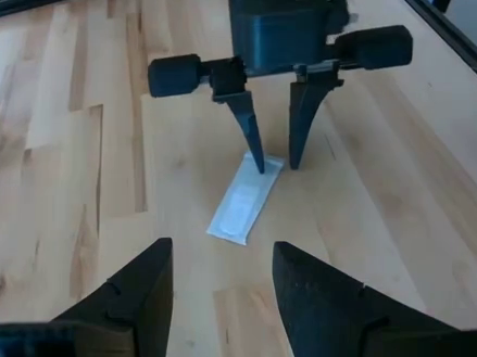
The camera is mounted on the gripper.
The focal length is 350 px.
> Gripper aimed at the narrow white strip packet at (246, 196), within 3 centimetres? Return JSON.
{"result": false}
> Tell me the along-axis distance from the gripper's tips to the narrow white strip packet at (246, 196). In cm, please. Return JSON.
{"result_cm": 17.6}
